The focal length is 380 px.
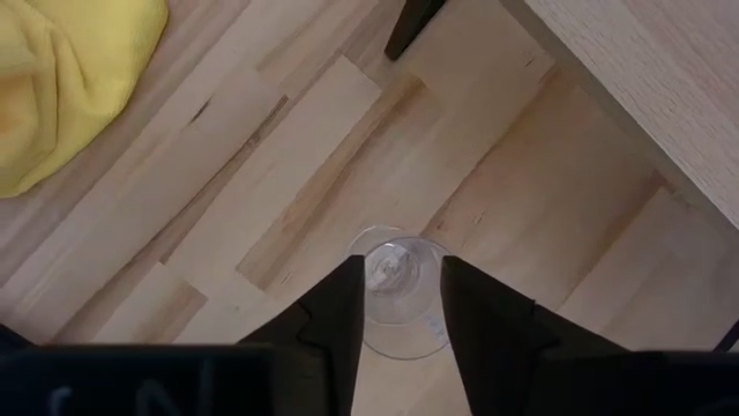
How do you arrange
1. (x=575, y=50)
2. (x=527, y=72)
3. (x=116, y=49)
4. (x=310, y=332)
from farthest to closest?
1. (x=527, y=72)
2. (x=116, y=49)
3. (x=575, y=50)
4. (x=310, y=332)

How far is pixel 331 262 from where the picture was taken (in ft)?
0.96

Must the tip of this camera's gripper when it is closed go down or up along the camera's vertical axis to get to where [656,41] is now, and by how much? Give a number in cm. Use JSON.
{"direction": "up", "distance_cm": 8.8}

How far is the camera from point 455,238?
0.995 feet

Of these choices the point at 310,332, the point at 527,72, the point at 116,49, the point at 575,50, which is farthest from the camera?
the point at 527,72

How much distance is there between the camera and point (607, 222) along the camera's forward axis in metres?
0.32

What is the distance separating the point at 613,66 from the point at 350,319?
0.15 meters

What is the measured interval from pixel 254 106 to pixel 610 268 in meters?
0.32

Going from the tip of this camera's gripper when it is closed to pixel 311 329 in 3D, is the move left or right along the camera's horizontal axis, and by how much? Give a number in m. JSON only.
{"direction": "left", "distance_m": 0.021}

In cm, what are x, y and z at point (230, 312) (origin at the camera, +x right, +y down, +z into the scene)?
(-10.9, 7.7, 28.5)

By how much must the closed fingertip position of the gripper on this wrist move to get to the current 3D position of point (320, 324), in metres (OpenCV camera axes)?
(-0.019, 0.001, -0.043)

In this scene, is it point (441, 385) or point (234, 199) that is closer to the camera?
point (234, 199)

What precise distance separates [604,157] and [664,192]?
2.62 inches

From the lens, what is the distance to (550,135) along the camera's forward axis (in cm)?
30.5

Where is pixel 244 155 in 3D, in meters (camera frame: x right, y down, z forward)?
(-0.095, -0.042, 0.277)

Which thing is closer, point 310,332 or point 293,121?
point 310,332

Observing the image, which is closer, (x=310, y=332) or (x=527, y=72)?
(x=310, y=332)

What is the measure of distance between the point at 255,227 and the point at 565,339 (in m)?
0.25

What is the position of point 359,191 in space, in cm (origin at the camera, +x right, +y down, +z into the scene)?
(-1.0, -1.6, 29.0)

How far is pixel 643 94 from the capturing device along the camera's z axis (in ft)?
0.50

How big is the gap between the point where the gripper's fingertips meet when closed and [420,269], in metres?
0.20

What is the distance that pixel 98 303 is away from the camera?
273 mm

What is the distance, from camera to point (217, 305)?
0.28 m

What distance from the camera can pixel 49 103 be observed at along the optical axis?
0.24 meters

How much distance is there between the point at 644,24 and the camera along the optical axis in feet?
0.49

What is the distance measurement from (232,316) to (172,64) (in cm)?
19.1

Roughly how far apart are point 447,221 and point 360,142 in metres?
0.09
